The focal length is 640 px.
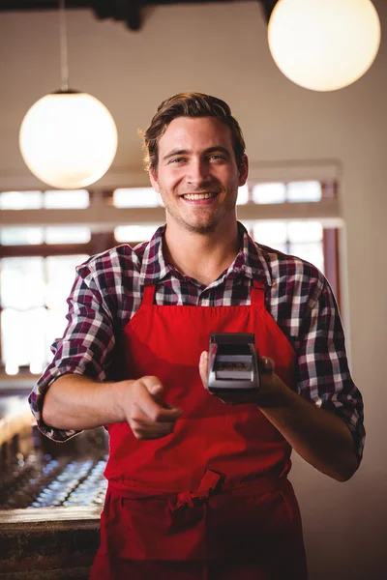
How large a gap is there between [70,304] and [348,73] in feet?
4.76

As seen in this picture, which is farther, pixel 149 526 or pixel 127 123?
pixel 127 123

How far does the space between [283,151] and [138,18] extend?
1.38 m

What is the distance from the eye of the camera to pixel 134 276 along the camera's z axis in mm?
1438

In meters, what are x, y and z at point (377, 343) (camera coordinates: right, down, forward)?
(1.24, 0.36, 4.35)

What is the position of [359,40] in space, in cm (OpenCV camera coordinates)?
(56, -85, 218)

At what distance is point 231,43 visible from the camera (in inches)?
176

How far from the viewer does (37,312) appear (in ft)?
16.6

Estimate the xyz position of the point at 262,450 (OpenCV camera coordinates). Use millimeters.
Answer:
(146, 340, 1358)

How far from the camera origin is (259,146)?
4457mm

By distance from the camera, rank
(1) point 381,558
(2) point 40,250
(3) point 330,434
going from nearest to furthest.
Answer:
(3) point 330,434, (1) point 381,558, (2) point 40,250

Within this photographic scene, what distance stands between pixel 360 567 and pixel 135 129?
3215 mm

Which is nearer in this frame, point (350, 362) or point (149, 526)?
point (149, 526)

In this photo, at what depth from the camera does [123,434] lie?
1.38 m

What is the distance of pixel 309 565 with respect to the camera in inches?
157

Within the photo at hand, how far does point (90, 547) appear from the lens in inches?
67.5

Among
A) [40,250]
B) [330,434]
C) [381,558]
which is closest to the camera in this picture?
[330,434]

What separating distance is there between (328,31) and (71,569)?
1.83 meters

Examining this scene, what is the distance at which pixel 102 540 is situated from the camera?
1.38 metres

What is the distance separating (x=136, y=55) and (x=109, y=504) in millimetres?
3763

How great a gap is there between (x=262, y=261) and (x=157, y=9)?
12.1 ft

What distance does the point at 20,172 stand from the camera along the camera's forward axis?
14.9 ft

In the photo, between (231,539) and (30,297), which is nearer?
(231,539)
